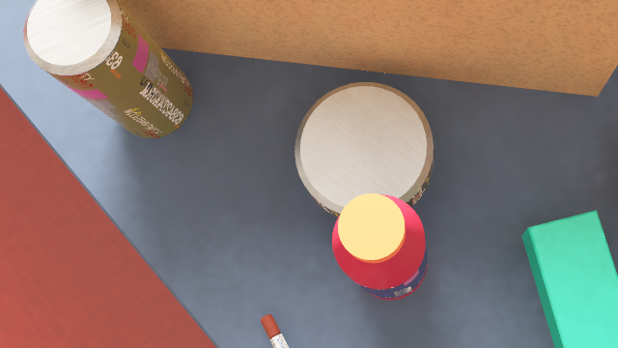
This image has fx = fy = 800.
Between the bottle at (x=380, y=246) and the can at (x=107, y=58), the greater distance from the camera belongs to the can.
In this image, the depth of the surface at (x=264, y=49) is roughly 0.525 m.
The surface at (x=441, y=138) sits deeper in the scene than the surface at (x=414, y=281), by 0.067 m.
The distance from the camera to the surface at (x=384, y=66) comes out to 0.516 m.
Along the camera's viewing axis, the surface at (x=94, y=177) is 0.544 m out.
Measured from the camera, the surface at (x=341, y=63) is 0.525 m away.
